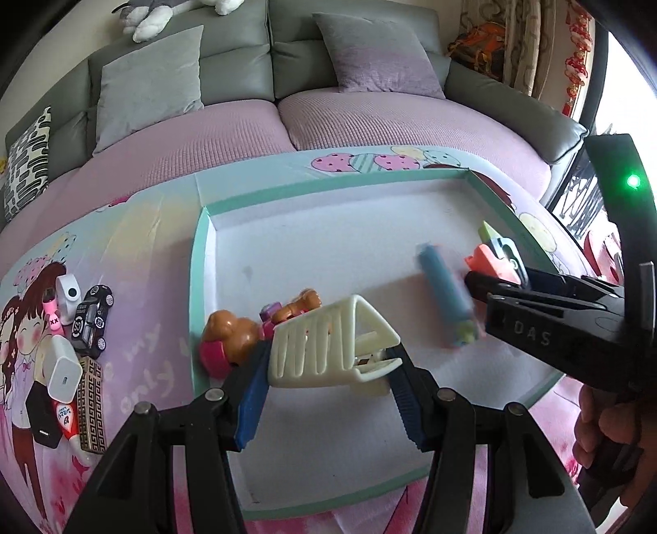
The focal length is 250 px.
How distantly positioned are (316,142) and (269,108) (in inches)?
14.27

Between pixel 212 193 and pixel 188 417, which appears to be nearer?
pixel 188 417

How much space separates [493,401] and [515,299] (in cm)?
8.1

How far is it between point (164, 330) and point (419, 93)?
93.6 cm

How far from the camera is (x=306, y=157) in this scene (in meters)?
0.310

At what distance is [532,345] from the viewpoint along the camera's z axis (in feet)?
0.265

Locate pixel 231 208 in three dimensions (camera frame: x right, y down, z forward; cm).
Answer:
(-8.5, -6.7, 20.6)

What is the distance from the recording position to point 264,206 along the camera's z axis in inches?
8.49

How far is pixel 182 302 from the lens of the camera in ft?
0.583

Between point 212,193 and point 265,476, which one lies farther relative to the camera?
point 212,193

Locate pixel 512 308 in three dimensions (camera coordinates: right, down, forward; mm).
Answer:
(85, 12, 93)

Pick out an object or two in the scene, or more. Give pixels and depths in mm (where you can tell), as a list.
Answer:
- white charger (63, 369)
- cartoon-printed cloth (136, 229): 228 mm
- patterned box (90, 403)
- black toy car (93, 321)
- shallow tray (197, 263): 167 mm
- cream slotted clip (324, 349): 95 mm

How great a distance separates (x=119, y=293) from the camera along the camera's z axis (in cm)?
17.9

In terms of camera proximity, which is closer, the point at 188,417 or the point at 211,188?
the point at 188,417

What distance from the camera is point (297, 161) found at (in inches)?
11.92

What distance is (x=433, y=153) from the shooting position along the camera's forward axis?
1.094ft

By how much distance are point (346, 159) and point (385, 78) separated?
583 millimetres

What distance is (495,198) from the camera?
220 millimetres
